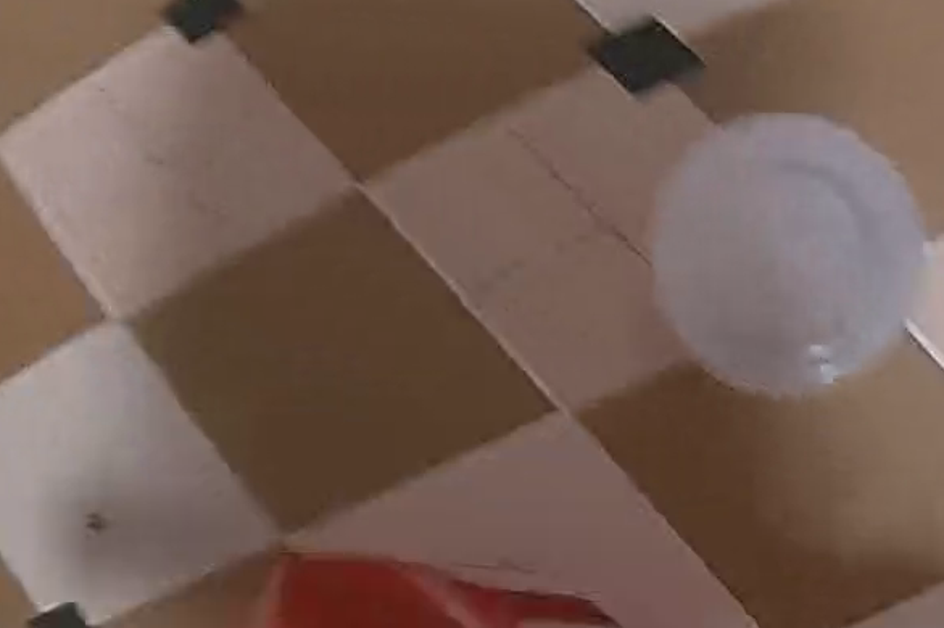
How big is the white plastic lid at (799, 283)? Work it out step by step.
Physical span ≈ 4.3 cm
Endpoints: (725, 124), (844, 378)
Span in pixels = sqrt((844 - 725)^2 + (378 - 124)^2) = 280 px
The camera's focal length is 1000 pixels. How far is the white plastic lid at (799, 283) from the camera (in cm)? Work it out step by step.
Depth = focal length * physical span / span in pixels = 1000 * 4.3 / 280 = 15.4 cm
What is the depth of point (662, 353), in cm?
14.8
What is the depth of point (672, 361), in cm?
14.8
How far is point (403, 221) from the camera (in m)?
0.156
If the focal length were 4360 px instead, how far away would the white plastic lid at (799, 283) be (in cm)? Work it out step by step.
Depth = focal length * physical span / span in pixels = 4360 * 4.3 / 280 = 67.0 cm
